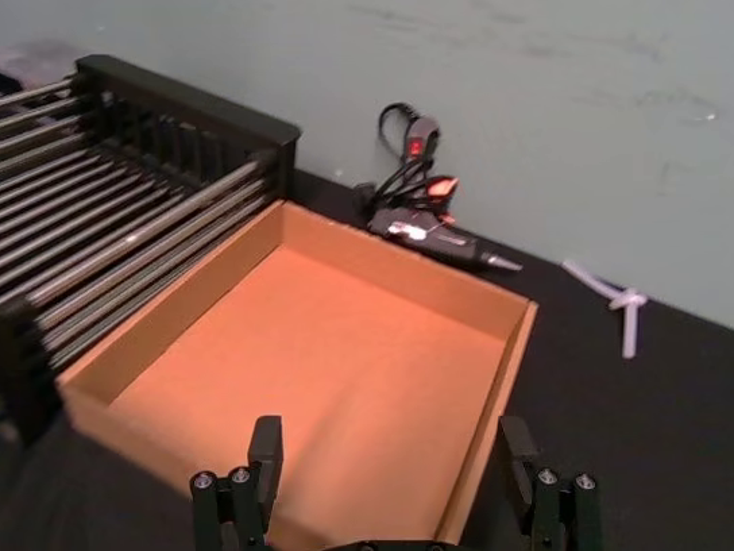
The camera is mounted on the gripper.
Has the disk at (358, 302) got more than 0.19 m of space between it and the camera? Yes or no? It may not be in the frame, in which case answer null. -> null
At which pixel can you see the brown box, and how far away, in m? It may not be in the frame, in which case answer null. -> (340, 231), 0.389 m
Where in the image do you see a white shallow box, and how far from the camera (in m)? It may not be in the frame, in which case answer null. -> null
